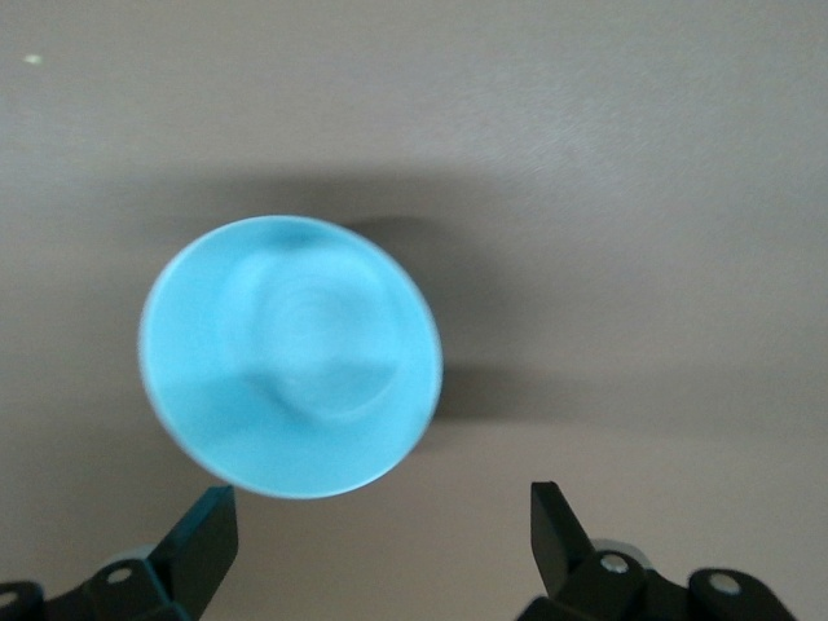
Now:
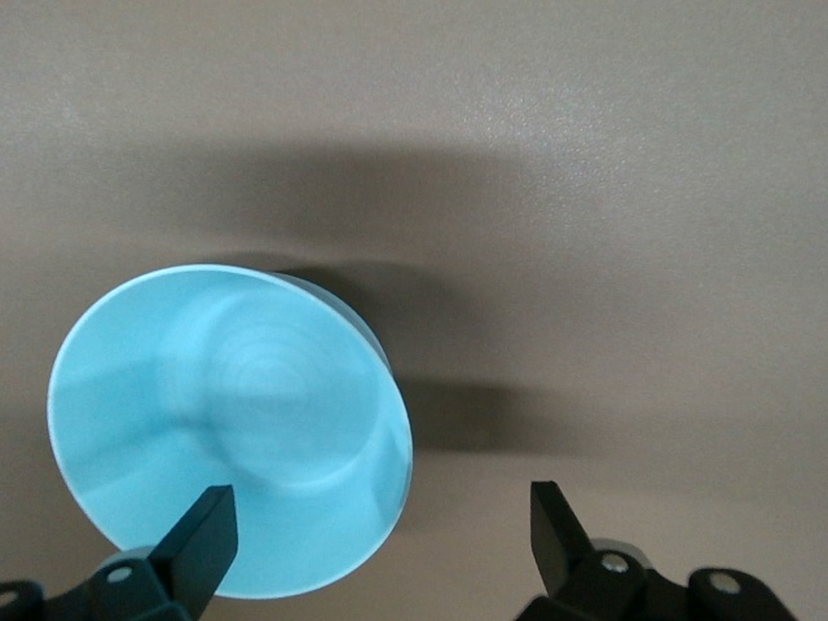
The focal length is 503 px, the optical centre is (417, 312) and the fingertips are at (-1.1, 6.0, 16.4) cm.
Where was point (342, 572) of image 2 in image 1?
[371, 478]
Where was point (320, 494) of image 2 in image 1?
[355, 421]
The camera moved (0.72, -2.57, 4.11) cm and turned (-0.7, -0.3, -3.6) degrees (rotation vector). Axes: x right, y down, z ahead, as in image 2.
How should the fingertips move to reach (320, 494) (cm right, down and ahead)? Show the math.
In image 1: (355, 421)
Lens distortion: small
Corrected for the turn = (355, 421) rotated by (0.7, 0.3, 3.6) degrees = (351, 411)
Disparity in y = 411 - 494 = -83 px
Pixels from centre = 411 - 312 = 99 px
Depth = (focal length · move down - pixels from centre · move ahead) / disparity = (503 · (-2.57) - 99 · 4.11) / (-83) = (-1292.71 - 406.89) / (-83) = -1699.6 / (-83) = 20.5 cm
Right of the camera = (x - centre x) · depth / focal length = (320 - 417) · 20.5 / 503 = -4.0 cm
Down from the camera = (y - centre y) · depth / focal length = (494 - 312) · 20.5 / 503 = 7.4 cm
From the fingertips = (right, down, depth) - fingertips = (-4.0, 7.4, 20.5) - (-1.1, 6.0, 16.4) = (-2.9, 1.4, 4.1) cm
Between the fingers? no
